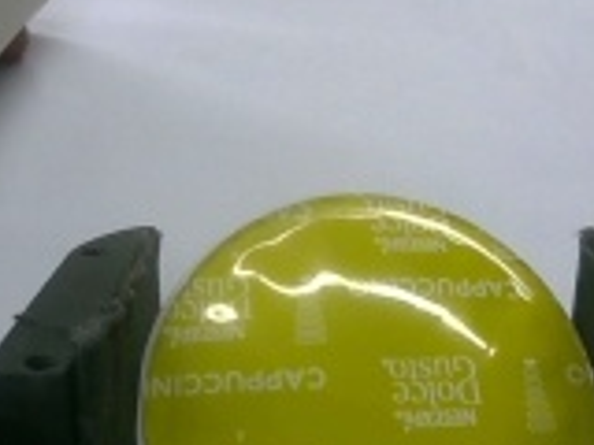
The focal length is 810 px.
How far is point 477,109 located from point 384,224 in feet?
0.64

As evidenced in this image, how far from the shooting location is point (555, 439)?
0.07 m

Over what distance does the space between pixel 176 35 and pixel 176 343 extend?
22.6 centimetres

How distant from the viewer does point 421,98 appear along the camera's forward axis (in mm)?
271

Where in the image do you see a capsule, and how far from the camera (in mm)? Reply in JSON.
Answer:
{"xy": [369, 402], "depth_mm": 74}

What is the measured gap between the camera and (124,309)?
0.270 feet

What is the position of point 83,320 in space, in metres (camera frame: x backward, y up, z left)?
(-0.076, -0.009, 0.020)

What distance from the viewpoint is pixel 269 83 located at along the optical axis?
0.27 metres

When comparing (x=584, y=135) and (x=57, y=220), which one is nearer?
(x=57, y=220)

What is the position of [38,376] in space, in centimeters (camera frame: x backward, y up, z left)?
(-6.8, -1.3, 2.2)

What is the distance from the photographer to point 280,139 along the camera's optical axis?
0.829 ft

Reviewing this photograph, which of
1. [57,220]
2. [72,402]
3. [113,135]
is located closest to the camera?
[72,402]

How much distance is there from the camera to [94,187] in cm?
23.3

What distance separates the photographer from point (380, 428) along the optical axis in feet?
0.24

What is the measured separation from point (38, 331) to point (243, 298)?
0.02 meters

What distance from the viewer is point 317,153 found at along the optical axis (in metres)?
0.25

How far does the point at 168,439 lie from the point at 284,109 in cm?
19.7

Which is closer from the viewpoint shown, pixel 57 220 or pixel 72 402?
pixel 72 402
